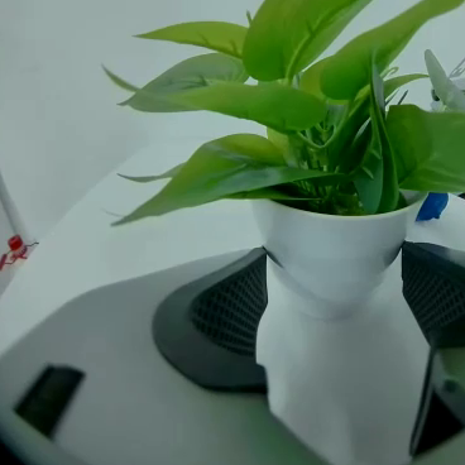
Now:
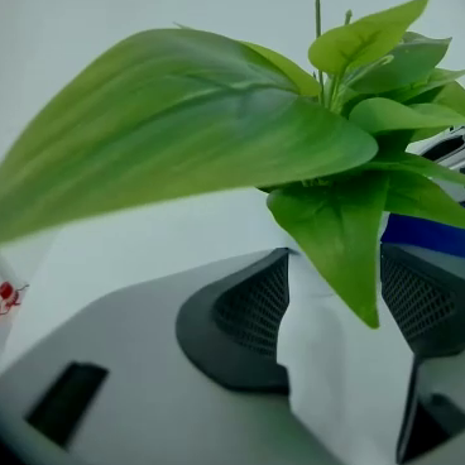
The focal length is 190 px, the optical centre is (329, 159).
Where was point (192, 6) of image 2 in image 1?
[234, 12]
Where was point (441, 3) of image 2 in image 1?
out of view
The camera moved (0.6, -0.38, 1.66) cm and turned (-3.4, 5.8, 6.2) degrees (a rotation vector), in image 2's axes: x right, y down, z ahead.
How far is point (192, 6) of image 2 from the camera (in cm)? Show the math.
In image 1: (234, 12)
Lens distortion: too large to triangulate
Depth by eye ≈ 43.2 cm
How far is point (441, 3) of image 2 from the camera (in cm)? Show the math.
In image 1: out of view, so can't triangulate
Depth by eye ≈ 125.1 cm
